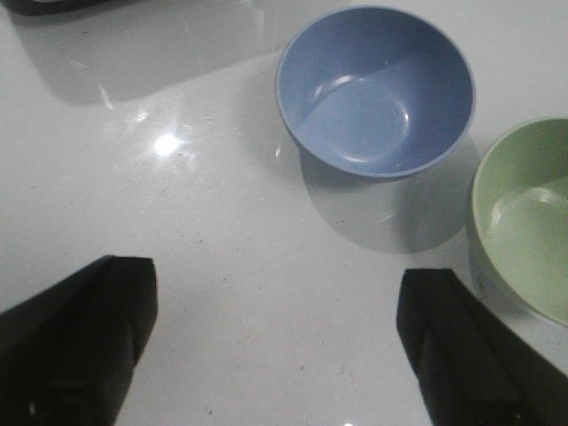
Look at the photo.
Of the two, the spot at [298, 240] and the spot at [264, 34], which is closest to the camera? spot at [298, 240]
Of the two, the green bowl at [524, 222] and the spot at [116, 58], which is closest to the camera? green bowl at [524, 222]
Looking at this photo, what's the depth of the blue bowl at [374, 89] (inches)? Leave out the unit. 14.0
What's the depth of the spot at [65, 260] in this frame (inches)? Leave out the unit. 12.2
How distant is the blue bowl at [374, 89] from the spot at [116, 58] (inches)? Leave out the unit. 8.6
